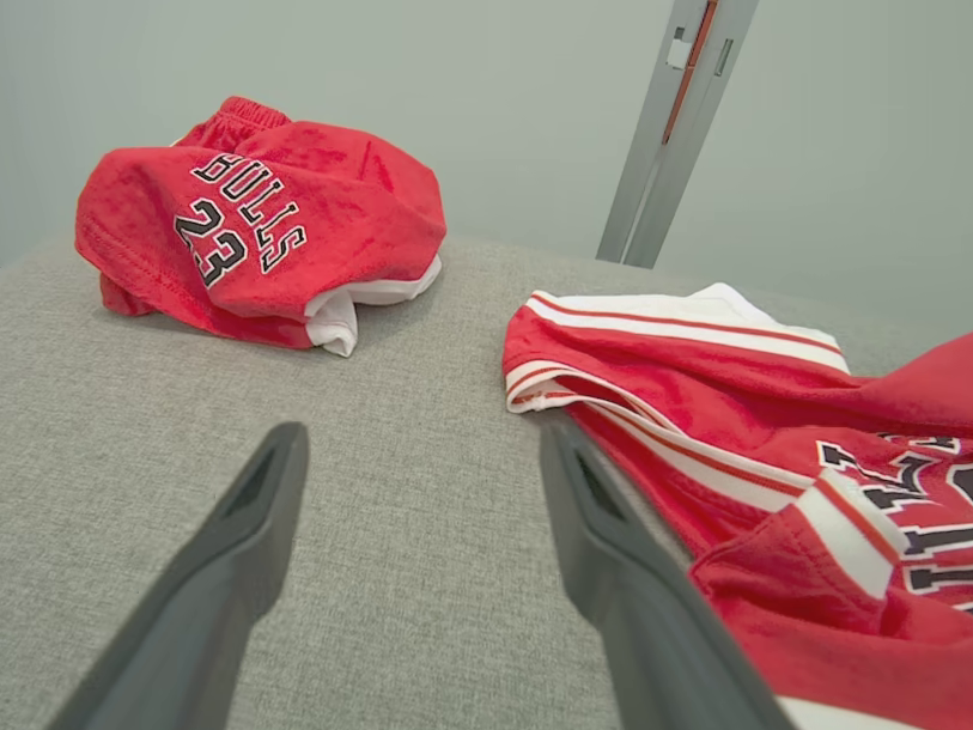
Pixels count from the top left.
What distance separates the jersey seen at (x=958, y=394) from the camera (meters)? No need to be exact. 0.25 meters
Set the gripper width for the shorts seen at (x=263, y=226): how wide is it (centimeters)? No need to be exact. 12 centimeters
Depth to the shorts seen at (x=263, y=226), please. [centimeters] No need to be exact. 27 centimeters
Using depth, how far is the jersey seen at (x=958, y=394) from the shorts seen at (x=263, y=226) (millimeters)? 323 millimeters
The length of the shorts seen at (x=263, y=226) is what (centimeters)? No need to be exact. 18 centimeters
